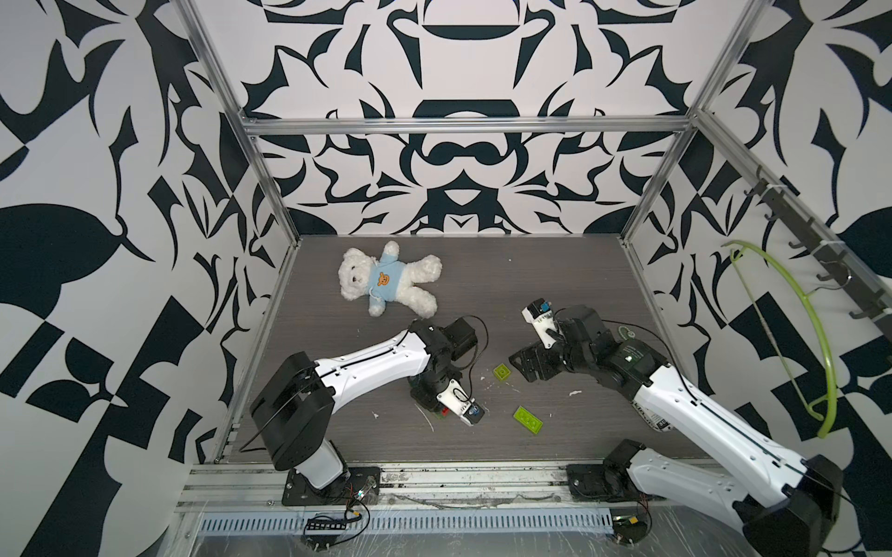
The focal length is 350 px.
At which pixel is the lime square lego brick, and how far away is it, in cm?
(501, 372), 90.2 cm
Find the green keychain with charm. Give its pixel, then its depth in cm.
(625, 333), 99.8 cm
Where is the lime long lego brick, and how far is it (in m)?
(526, 418), 0.842 m
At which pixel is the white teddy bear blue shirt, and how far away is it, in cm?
(382, 280), 101.0 cm
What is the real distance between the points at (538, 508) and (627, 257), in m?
0.85
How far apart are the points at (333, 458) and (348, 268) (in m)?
0.54
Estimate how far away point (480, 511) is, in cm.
72.9
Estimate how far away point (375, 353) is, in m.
0.52
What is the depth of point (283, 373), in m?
0.46
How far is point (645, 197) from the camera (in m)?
1.13
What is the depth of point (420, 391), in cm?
72.4
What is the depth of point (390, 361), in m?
0.53
